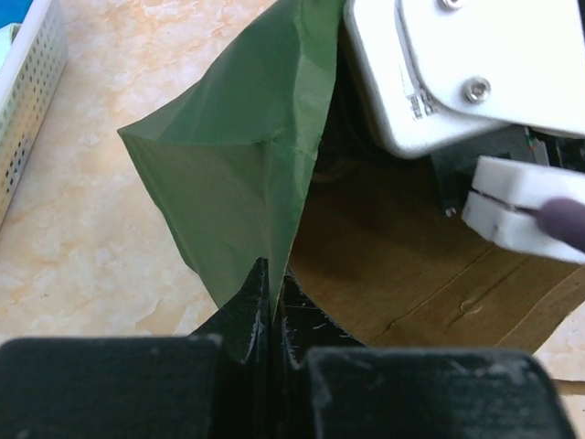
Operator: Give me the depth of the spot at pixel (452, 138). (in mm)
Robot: Somewhere near 90 millimetres.
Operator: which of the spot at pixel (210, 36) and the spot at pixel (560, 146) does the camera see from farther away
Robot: The spot at pixel (210, 36) is farther.
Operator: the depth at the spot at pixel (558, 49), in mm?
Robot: About 84 millimetres.
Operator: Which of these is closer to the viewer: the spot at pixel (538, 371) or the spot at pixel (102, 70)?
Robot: It looks like the spot at pixel (538, 371) is nearer.
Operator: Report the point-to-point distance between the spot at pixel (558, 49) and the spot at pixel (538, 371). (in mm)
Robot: The distance is about 79 millimetres.
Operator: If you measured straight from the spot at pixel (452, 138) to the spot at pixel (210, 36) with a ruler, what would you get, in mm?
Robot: About 442 millimetres apart.
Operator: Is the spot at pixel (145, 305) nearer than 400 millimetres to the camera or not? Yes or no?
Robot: yes
